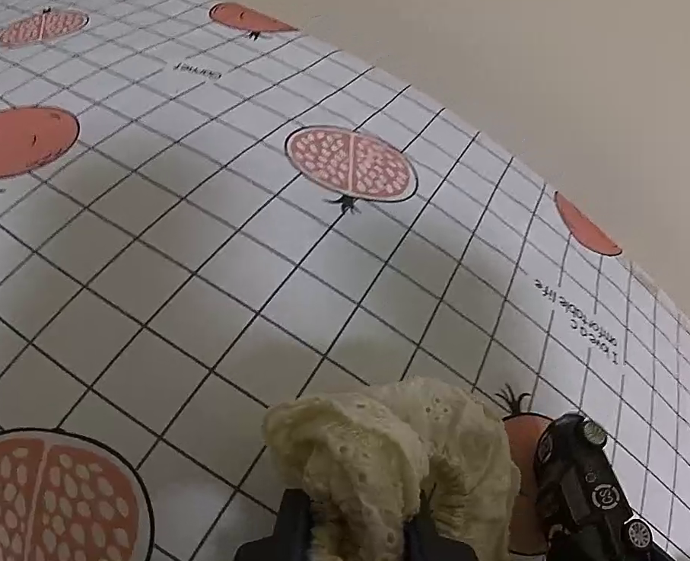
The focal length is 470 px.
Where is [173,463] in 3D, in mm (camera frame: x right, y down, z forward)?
(-52, 53, 126)

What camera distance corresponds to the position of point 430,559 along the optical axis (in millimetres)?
79

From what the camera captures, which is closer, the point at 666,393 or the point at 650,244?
the point at 666,393

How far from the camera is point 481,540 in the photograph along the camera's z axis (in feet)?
0.390

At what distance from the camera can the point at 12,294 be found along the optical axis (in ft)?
0.455

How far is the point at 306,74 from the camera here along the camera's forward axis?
0.285 meters

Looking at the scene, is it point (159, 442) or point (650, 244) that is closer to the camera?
point (159, 442)

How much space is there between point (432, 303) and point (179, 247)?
10.8 cm

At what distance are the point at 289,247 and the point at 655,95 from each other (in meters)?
0.284

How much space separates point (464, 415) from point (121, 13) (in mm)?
351

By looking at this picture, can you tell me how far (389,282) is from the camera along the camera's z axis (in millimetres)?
200

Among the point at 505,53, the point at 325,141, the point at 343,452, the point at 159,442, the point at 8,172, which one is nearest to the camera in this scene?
the point at 343,452

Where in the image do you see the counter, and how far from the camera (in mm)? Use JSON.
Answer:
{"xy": [170, 287], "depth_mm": 162}

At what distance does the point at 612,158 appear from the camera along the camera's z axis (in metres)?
0.301

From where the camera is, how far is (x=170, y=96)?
23.1 cm

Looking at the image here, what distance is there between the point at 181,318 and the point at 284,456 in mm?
70

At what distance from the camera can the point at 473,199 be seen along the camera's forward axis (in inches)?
10.31

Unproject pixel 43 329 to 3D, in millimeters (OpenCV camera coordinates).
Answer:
(-103, 11, 136)
